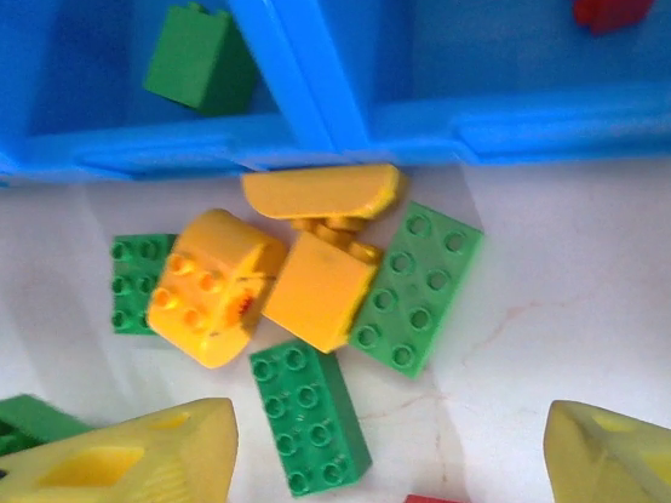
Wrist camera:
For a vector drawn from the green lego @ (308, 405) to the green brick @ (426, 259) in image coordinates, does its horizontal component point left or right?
right
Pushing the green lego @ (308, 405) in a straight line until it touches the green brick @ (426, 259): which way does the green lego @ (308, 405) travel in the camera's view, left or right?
right
